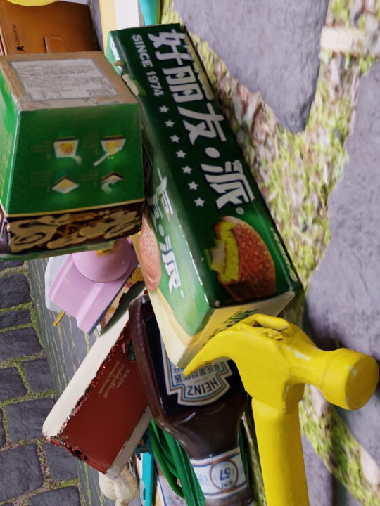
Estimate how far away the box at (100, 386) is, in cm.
57.8
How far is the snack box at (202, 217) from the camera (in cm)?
48.1
